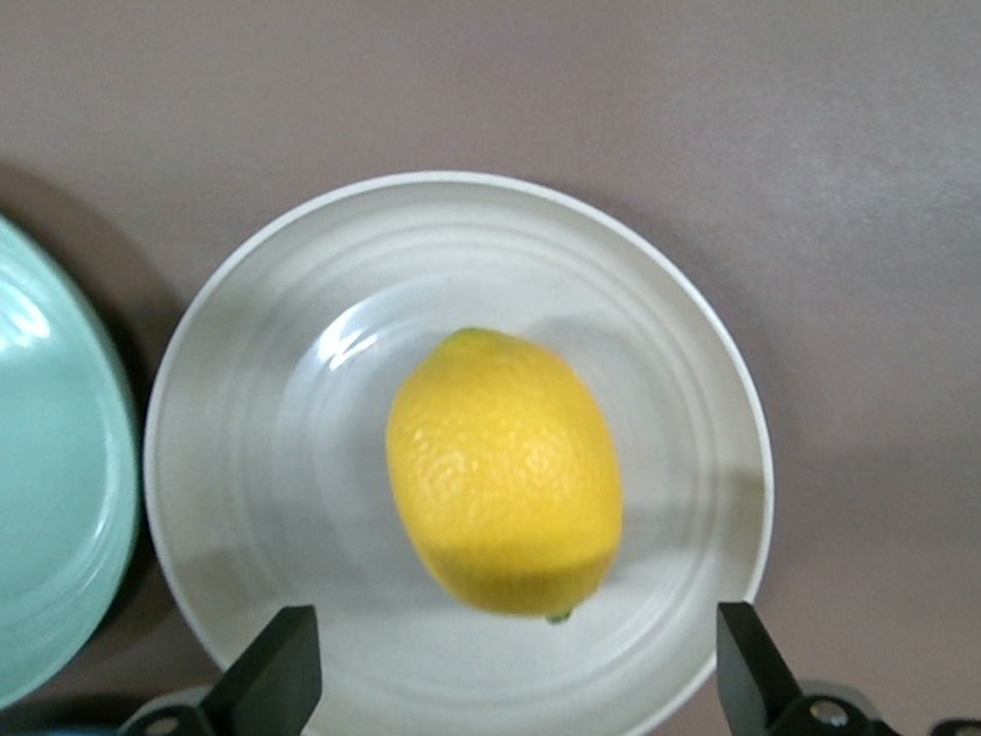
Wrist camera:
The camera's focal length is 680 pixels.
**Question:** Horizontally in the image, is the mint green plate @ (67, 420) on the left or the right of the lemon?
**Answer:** left

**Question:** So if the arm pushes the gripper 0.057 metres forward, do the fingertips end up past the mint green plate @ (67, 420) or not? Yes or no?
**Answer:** No

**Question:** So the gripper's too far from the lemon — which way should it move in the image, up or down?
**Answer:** up

